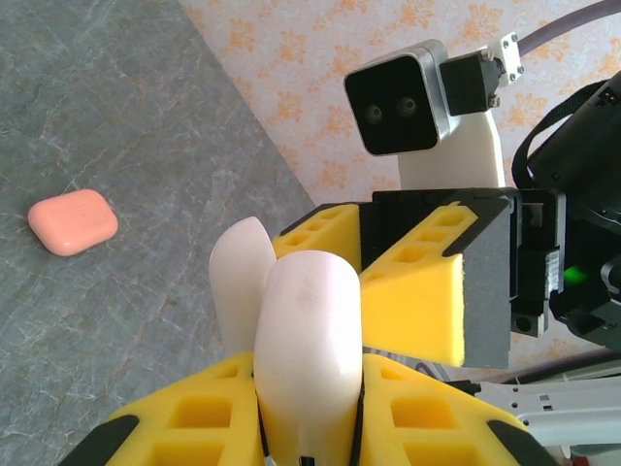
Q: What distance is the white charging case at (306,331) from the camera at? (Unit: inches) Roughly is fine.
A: 3 in
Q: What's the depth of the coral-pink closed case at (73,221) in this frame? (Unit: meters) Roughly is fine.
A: 0.28 m
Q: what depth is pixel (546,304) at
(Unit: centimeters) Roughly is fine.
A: 16 cm
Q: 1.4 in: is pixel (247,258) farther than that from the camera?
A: yes
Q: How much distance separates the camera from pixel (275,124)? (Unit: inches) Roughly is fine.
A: 27 in
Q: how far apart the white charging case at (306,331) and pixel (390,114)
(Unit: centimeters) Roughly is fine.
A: 13 cm
